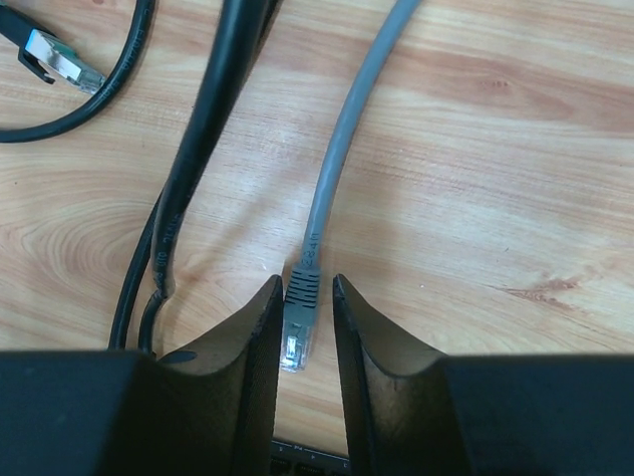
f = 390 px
<question>What is the direct line distance between the loose black plug @ (50, 53) and the loose grey plug @ (299, 334)? I need it in inches. Answer in JSON.</question>
<answer>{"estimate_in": 5.2}</answer>
<question>what depth is the loose black plug @ (50, 53) at
I need it in inches. Answer in JSON.</question>
<answer>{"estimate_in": 5.1}</answer>
<question>How much farther away does the loose grey plug @ (299, 334) sit than the point at (619, 421)? I need it in inches. Answer in JSON.</question>
<answer>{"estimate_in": 4.5}</answer>
<question>hey which is further back, the point at (31, 196) or the point at (154, 71)
Answer in JSON.</question>
<answer>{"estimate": "point at (31, 196)"}</answer>
<question>Please tell me the depth of the point at (575, 332) as seen from the camera. I need it in inches. Answer in JSON.</question>
<answer>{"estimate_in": 5.6}</answer>
